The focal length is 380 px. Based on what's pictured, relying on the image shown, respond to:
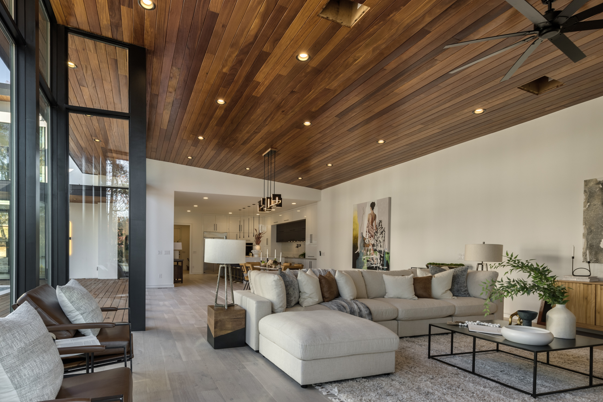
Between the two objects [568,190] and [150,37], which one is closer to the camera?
[150,37]

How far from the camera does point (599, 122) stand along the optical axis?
5.09 m

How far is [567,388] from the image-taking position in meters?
2.94

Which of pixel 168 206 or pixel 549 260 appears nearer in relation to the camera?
pixel 549 260

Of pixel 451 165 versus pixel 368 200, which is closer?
pixel 451 165

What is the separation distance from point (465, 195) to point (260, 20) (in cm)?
500

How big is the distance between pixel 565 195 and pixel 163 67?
578 cm

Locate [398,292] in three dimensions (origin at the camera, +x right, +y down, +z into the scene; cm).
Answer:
(129, 122, 504)

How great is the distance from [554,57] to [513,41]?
2.13 feet

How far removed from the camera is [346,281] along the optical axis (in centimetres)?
471

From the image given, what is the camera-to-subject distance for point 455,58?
4051mm

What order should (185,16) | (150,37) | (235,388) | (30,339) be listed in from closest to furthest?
(30,339), (235,388), (185,16), (150,37)

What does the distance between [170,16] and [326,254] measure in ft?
29.2

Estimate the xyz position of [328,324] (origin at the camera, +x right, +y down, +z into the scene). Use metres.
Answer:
(0.24, 1.08, 3.28)

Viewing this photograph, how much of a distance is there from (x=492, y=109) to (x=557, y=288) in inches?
120

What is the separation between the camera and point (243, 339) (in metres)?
4.21

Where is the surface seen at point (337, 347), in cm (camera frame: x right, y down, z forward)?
(29, 119, 305)

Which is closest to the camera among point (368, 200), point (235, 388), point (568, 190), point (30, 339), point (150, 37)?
point (30, 339)

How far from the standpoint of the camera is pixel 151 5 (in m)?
3.72

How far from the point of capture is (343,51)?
13.2ft

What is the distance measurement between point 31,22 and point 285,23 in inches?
78.9

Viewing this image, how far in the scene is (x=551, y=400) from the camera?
2725mm

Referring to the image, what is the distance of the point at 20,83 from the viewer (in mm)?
2915
